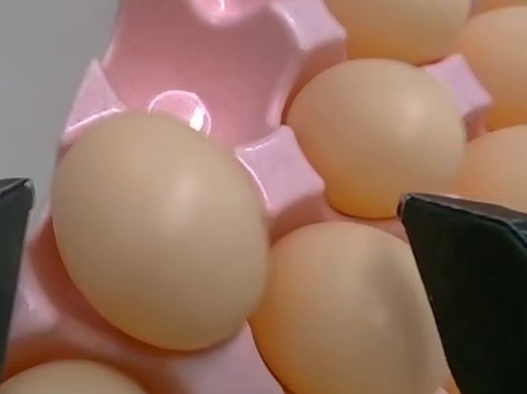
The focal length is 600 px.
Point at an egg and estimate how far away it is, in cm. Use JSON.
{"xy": [158, 227], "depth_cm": 10.1}
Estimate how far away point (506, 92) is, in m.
0.17
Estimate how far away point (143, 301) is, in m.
0.10
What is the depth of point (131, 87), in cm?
15.2
